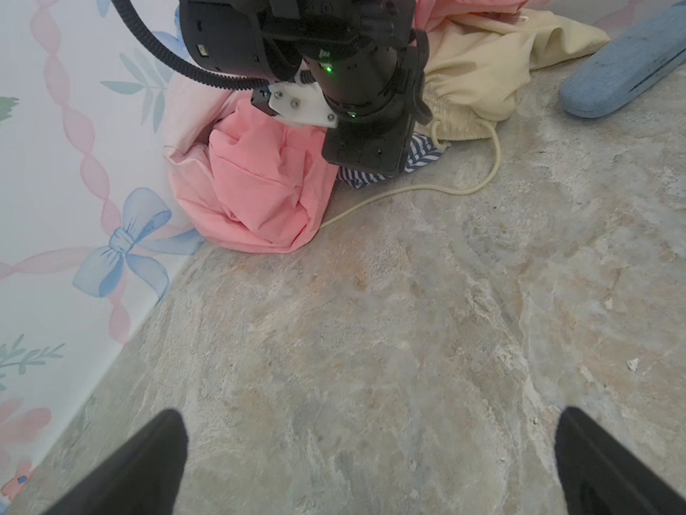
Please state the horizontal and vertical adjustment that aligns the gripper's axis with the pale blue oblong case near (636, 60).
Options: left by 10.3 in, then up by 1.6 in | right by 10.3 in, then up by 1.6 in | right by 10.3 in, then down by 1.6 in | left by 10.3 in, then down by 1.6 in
right by 10.3 in, then up by 1.6 in
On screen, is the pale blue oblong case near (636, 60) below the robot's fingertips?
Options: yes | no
no
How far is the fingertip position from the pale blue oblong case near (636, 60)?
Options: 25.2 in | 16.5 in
16.5 in
